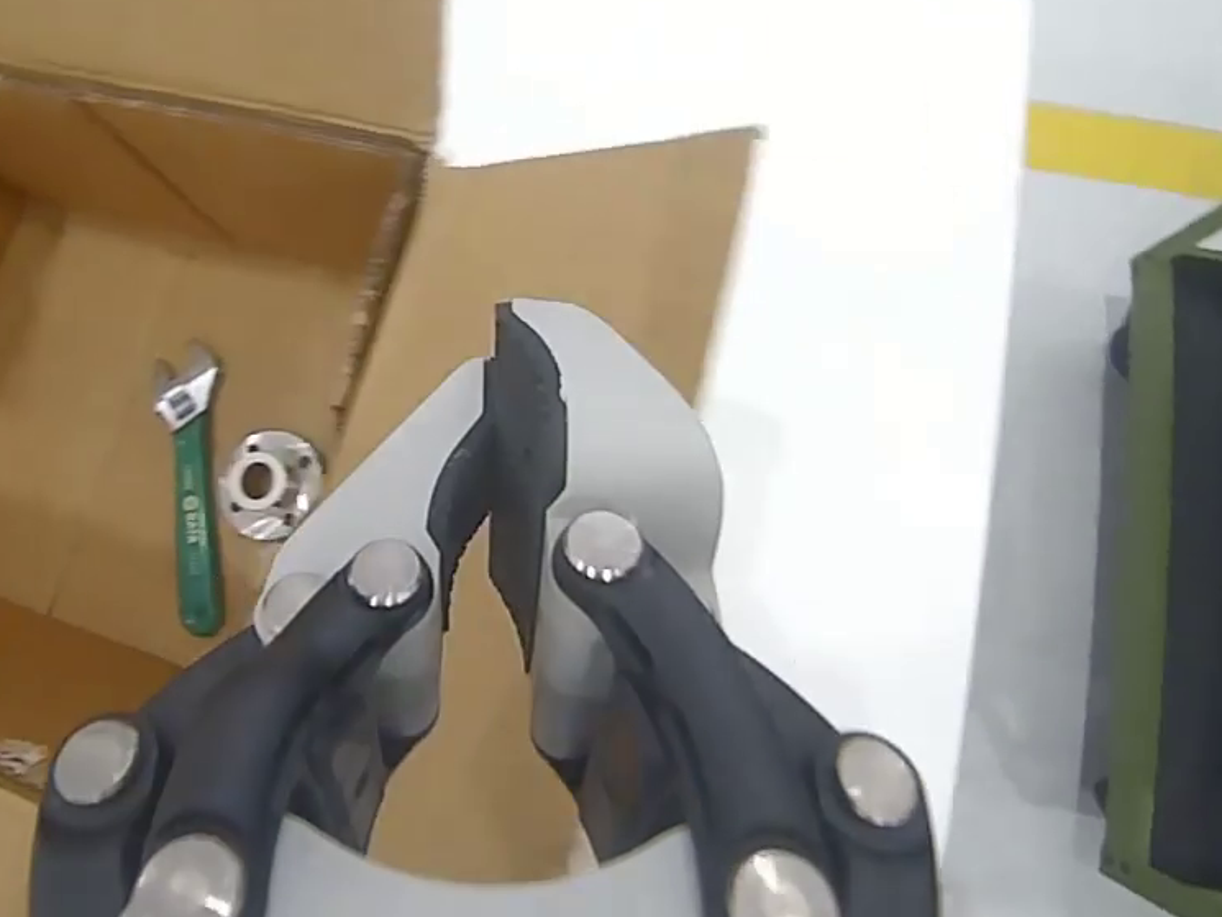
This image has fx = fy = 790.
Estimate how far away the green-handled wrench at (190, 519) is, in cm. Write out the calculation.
Real size ≈ 13.9 cm
Edges: (187, 368), (193, 635)
Apparent size = √((193 − 187)² + (635 − 368)²) = 267 px
Depth = focal length × real size ÷ apparent size = 790 × 13.9 ÷ 267 = 41.1 cm
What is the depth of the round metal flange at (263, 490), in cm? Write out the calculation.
Real size ≈ 5.7 cm
Edges: (233, 527), (305, 440)
Apparent size = √((305 − 233)² + (527 − 440)²) = 113 px
Depth = focal length × real size ÷ apparent size = 790 × 5.7 ÷ 113 = 39.8 cm
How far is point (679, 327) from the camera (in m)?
0.194
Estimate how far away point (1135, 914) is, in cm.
79.2
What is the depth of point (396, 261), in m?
0.268
